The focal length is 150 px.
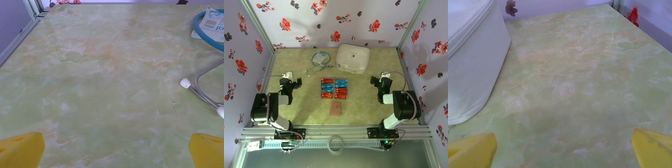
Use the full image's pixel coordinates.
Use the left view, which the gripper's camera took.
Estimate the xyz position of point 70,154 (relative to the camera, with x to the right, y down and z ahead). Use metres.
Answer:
(-0.043, 0.073, 0.151)

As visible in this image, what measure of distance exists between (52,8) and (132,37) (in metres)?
0.243

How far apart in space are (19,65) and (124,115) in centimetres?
19.6

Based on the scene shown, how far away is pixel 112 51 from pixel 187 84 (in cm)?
13.1

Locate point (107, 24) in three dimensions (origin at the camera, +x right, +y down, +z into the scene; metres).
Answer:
(-0.008, -0.129, 0.316)

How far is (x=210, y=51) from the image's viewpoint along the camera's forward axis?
24.1cm

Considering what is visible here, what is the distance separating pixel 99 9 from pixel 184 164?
1.192 ft

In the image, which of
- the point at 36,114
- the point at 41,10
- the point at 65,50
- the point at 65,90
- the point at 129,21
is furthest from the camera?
the point at 41,10

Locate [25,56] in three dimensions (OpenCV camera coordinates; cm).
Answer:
(-15.2, -4.8, 25.9)

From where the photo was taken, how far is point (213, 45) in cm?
22.7

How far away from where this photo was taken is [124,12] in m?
0.346

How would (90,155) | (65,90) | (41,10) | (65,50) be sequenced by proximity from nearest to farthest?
1. (90,155)
2. (65,90)
3. (65,50)
4. (41,10)

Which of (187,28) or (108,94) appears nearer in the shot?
(108,94)

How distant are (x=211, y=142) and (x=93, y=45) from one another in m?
0.237

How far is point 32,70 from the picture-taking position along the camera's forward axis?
236mm

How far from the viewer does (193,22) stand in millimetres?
281

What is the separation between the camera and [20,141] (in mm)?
77

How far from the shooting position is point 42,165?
14.6 cm

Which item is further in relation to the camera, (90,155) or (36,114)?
(36,114)

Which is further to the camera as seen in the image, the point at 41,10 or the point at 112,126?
the point at 41,10

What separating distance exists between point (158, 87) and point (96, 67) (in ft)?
0.321

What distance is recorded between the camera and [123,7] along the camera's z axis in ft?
1.194

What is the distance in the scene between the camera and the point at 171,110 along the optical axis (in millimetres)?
177
